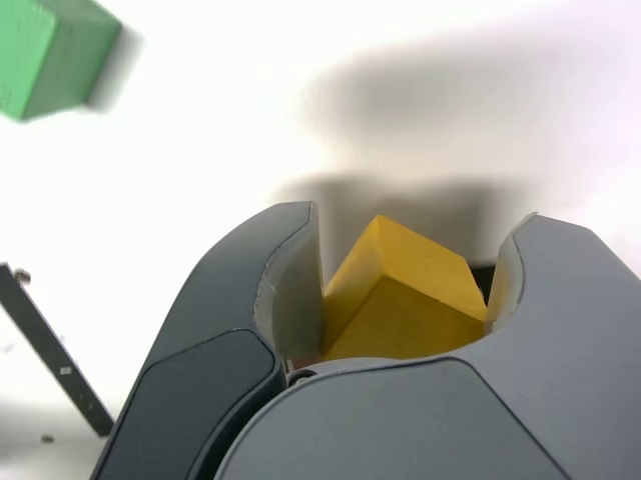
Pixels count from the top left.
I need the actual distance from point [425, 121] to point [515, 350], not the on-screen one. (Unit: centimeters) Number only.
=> 12.6
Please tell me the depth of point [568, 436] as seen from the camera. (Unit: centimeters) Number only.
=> 5.0
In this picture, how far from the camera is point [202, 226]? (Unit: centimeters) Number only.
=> 19.4
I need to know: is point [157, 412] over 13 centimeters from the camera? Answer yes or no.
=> no
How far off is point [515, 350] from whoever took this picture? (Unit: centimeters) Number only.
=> 6.1
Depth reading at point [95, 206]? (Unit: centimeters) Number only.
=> 19.1
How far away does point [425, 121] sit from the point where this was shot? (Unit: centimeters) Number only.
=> 16.6
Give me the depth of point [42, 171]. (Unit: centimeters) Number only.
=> 18.3
